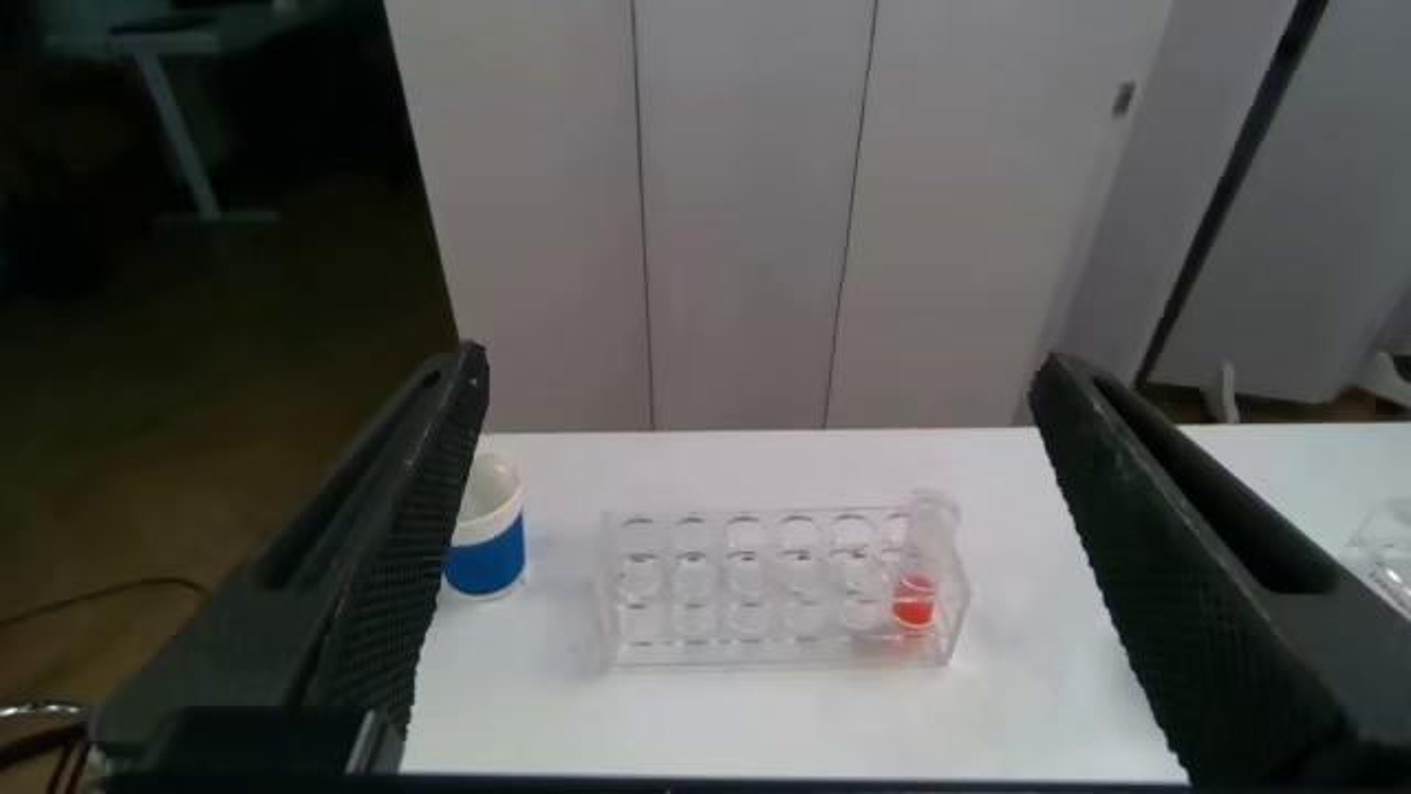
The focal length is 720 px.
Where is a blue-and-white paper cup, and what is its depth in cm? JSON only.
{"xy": [481, 570], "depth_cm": 50.2}
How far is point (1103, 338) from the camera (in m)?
1.399
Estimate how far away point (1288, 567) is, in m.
0.077
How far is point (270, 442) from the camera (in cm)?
186.9
